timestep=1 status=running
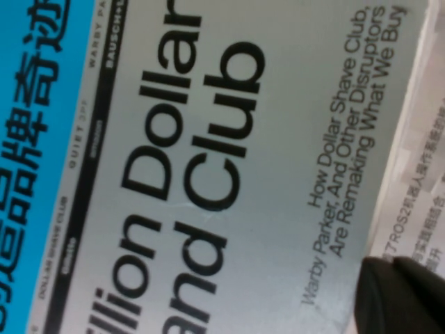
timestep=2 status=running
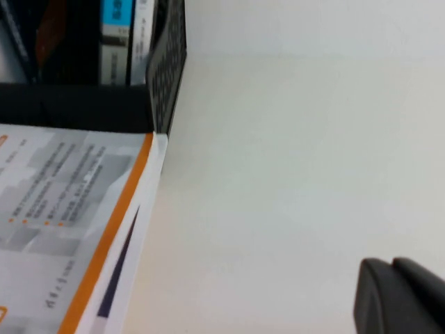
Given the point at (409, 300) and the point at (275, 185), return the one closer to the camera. The point at (409, 300).
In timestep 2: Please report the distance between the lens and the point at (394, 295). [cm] 9.2 cm.
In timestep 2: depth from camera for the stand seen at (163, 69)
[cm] 38.9 cm.
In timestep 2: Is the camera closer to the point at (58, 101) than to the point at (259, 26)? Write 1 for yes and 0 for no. 1
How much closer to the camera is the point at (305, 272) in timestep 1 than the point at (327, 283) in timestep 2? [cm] 17.3 cm.
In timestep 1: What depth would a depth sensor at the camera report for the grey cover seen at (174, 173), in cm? 12.7 cm.
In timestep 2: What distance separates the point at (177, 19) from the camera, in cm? 46.7 cm.
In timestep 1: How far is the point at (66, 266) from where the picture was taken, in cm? 14.3 cm.
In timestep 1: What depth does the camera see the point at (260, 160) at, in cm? 11.7 cm.
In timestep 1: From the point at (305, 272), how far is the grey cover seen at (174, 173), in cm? 4.7 cm.
